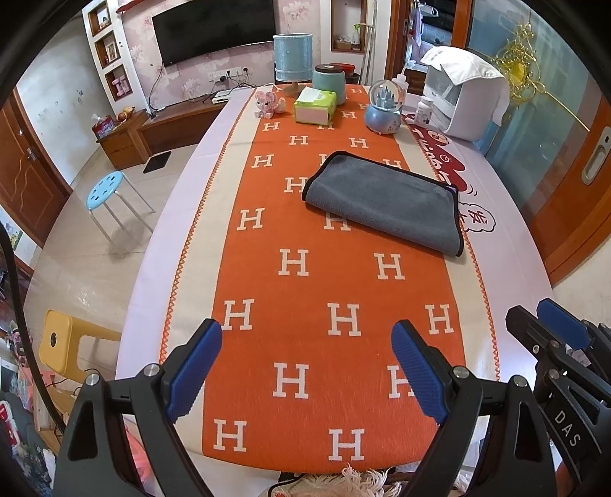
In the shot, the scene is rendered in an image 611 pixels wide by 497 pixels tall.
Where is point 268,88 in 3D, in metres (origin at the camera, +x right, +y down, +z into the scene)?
(-0.147, -0.694, 0.770)

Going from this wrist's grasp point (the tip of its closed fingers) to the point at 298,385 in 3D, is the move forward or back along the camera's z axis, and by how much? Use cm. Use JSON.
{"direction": "forward", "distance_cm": 13.8}

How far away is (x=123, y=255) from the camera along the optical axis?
1.294 m

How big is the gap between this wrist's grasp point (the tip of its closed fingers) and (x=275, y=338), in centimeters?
18.9

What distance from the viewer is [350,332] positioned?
303 millimetres

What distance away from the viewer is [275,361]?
0.286 m

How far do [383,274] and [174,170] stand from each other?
2004 millimetres

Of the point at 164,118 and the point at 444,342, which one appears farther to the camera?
the point at 164,118

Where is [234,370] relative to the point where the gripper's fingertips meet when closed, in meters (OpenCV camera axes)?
(-0.092, 0.114, 0.148)

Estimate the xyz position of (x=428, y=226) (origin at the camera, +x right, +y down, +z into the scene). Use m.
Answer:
(0.218, -0.057, 0.370)

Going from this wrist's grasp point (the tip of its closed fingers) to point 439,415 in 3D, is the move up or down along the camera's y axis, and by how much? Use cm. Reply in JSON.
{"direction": "down", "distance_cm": 1.9}

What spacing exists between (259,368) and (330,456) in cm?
15.2

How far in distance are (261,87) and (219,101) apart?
1.169 metres

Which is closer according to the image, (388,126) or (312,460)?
(312,460)

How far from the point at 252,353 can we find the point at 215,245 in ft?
0.634

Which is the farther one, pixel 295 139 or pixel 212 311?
pixel 295 139

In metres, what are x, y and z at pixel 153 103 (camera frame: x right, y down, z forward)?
(-1.610, -1.666, 1.710)

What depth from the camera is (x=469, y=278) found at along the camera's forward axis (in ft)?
1.091

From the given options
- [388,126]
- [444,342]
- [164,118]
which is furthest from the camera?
[164,118]

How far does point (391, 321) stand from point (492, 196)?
0.454 meters

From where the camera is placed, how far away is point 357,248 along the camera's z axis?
0.369 metres

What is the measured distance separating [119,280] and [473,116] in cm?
197.2

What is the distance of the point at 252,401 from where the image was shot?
25.7 centimetres

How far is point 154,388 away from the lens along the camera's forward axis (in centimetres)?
6.1

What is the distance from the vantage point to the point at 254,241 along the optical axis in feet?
1.258

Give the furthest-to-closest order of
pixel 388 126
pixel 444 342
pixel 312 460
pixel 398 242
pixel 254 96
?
pixel 254 96, pixel 388 126, pixel 398 242, pixel 444 342, pixel 312 460

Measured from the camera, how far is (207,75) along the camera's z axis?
1.591 meters
